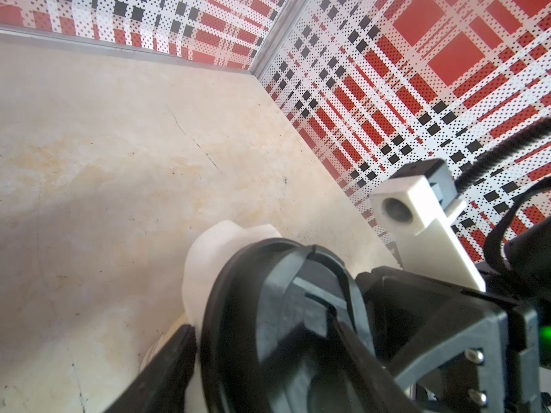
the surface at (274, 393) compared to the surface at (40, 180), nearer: surface at (274, 393)
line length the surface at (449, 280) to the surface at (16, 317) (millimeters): 315
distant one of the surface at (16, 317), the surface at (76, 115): surface at (76, 115)
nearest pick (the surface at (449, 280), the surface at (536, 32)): surface at (449, 280)
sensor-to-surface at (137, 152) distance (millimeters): 301
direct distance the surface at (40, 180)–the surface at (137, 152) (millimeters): 107
